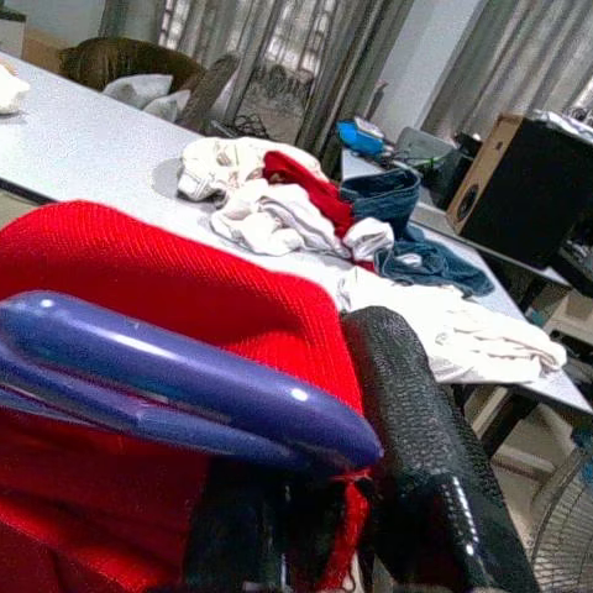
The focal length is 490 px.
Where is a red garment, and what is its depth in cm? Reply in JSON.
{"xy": [283, 169], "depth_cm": 84.1}
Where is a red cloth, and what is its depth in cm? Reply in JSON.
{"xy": [88, 507], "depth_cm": 8.0}
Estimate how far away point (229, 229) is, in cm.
75.8
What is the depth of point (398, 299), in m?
0.729
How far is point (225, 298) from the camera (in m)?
0.070
